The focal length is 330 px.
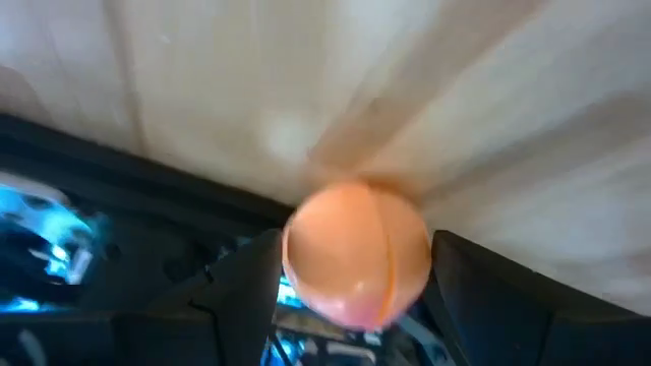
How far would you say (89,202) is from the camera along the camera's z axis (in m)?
0.128

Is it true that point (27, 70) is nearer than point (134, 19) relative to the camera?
No

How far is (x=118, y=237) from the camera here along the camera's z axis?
124 mm

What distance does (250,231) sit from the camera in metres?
0.146

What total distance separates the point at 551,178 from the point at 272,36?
0.094m

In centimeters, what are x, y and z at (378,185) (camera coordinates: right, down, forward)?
(1.9, 0.0, 12.5)

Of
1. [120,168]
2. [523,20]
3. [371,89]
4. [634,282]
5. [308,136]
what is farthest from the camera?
[634,282]

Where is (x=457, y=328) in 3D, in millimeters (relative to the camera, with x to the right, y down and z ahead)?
(36, 39, 90)

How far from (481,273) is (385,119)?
0.046 meters

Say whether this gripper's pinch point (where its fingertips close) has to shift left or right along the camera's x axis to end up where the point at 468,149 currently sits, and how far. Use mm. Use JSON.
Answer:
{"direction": "right", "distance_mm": 31}

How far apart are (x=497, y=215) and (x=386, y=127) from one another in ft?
0.225

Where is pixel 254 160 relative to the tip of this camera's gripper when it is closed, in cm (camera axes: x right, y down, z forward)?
(-3.8, -2.9, 1.5)

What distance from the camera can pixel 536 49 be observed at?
0.065 m

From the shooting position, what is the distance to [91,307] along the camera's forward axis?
111 mm

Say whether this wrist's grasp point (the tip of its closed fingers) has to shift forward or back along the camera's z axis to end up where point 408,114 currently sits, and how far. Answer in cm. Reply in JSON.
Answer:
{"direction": "back", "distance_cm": 2.1}

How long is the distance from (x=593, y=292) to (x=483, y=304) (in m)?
0.174

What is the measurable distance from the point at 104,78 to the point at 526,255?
0.619 feet

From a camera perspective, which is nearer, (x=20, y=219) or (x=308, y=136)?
(x=308, y=136)

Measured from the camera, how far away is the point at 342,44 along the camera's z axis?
73 mm

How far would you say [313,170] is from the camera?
0.124 m

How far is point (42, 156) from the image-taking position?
0.409 feet

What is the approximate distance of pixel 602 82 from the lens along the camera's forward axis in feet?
0.228

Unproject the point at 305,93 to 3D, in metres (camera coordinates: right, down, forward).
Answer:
(-0.006, -0.025, 0.088)

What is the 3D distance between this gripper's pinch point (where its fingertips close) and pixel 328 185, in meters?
0.032

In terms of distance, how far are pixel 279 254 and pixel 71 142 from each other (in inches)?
3.95

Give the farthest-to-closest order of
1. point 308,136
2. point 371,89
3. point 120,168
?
point 120,168 → point 308,136 → point 371,89

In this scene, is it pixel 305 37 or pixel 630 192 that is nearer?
pixel 305 37
